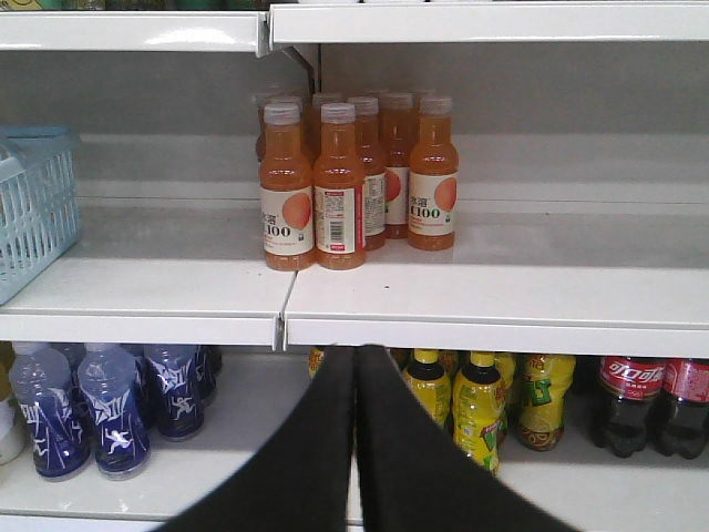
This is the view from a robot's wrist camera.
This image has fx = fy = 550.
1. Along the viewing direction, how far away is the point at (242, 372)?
Around 0.976 metres.
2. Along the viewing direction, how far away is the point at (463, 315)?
Around 0.576 metres.
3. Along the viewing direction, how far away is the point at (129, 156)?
Around 0.876 metres.
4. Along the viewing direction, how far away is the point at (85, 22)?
Around 0.462 metres.
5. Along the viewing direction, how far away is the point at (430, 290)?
Around 0.626 metres.
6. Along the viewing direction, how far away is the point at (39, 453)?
Around 0.740 metres.
